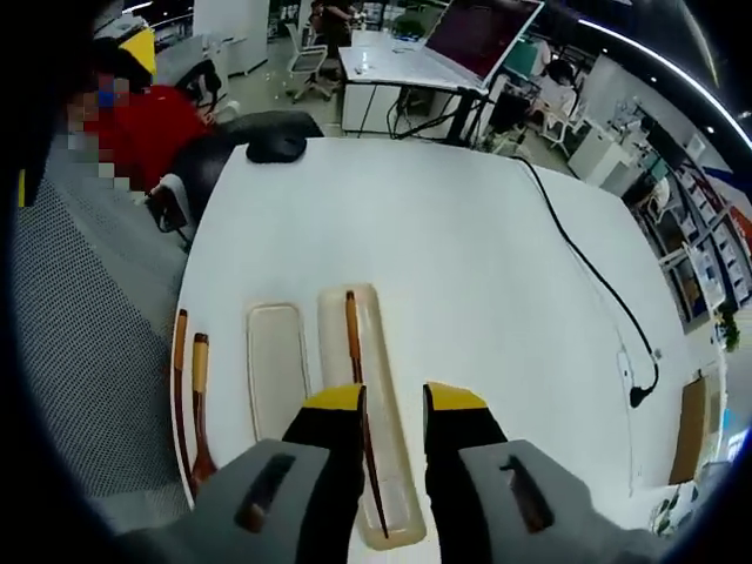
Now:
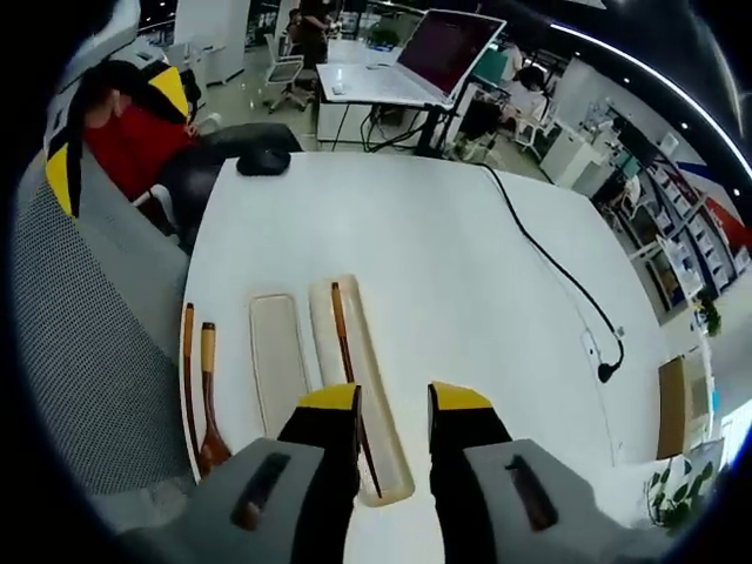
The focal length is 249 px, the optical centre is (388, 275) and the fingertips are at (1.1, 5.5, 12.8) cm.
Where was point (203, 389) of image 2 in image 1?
[194, 410]
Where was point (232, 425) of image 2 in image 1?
[224, 451]
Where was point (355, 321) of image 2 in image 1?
[371, 337]
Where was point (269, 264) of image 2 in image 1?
[274, 267]
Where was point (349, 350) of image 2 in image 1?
[362, 371]
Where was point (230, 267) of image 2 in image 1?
[230, 269]
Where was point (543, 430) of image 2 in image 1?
[566, 458]
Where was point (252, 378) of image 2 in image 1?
[247, 405]
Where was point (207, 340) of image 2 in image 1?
[199, 354]
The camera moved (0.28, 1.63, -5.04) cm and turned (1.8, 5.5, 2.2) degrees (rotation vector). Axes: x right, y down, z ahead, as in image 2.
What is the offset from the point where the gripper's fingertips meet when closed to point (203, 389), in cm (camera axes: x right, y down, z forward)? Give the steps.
Same point in image 1: (194, 410)
Lens distortion: too large to triangulate
Depth by eye ≈ 17.6 cm
Right of the camera ≈ -18.4 cm
Down from the camera ≈ 11.4 cm
From the fingertips = (right, down, depth) - fingertips = (-18.4, 11.4, 17.6) - (1.1, 5.5, 12.8) = (-19.5, 5.9, 4.8) cm
Between the fingers? no
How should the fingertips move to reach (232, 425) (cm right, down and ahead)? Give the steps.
Same point in image 1: (224, 451)
Lens distortion: too large to triangulate
Depth by eye ≈ 17.0 cm
Right of the camera ≈ -15.0 cm
Down from the camera ≈ 14.4 cm
From the fingertips = (right, down, depth) - fingertips = (-15.0, 14.4, 17.0) - (1.1, 5.5, 12.8) = (-16.1, 8.9, 4.2) cm
Between the fingers? no
